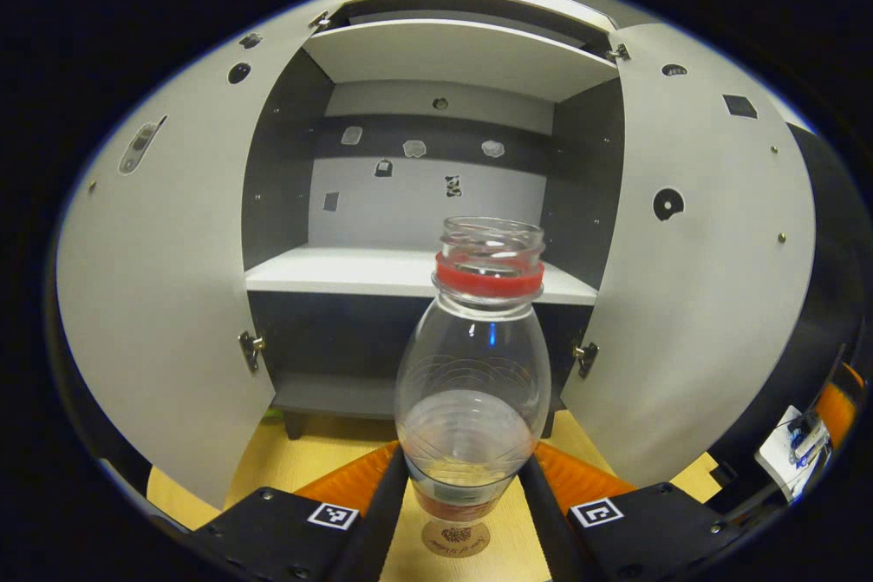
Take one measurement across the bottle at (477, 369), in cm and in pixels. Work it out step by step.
True size ≈ 5.3 cm
Opposite edges: (401, 364), (549, 375)
Size in pixels = sqrt((549 - 401)^2 + (375 - 364)^2) = 148 px
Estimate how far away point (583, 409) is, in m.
0.347
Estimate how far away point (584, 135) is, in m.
0.356
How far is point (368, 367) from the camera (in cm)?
41.6
